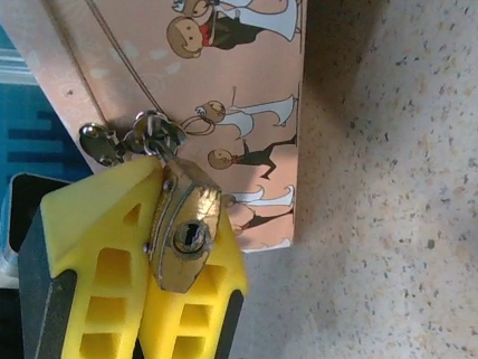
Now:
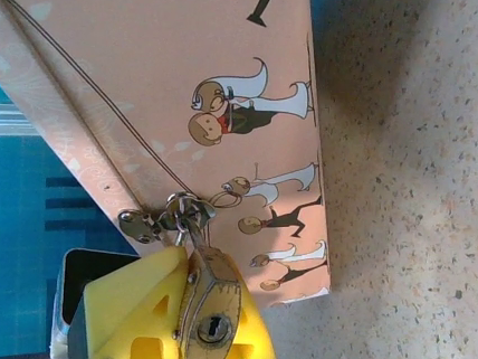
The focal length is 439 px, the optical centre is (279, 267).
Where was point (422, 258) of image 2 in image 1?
[395, 207]
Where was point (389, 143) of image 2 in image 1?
[365, 83]
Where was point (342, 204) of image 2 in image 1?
[314, 154]
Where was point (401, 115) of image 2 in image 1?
[380, 50]
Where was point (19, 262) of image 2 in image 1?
out of view
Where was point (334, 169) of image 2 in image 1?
[308, 117]
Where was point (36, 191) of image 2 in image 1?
out of view
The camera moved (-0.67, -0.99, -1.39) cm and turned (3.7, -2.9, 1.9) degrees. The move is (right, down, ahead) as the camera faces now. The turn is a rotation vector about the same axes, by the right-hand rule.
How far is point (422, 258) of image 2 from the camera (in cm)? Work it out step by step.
In image 1: (395, 207)
Lens distortion: small
Without the rotation = (395, 207) rotated by (-3.7, 2.9, -1.9) degrees = (417, 231)
Parallax in y = 231 − 258 = -27 px
Pixels from centre = 231 − 267 = -36 px
Depth = (focal length × move down − pixels from centre × move ahead) ÷ parallax = (439 × (-0.99) − (-36) × (-1.39)) ÷ (-27) = (-434.61 − 50.04) ÷ (-27) = -484.65 ÷ (-27) = 17.9 cm
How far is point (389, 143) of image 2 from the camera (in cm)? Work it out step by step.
In image 1: (365, 83)
Lens distortion: small
Without the rotation = (365, 83) rotated by (-3.7, 2.9, -1.9) degrees = (380, 111)
Parallax in y = 111 − 143 = -32 px
Pixels from centre = 111 − 267 = -156 px
Depth = (focal length × move down − pixels from centre × move ahead) ÷ parallax = (439 × (-0.99) − (-156) × (-1.39)) ÷ (-32) = (-434.61 − 216.84) ÷ (-32) = -651.45 ÷ (-32) = 20.4 cm
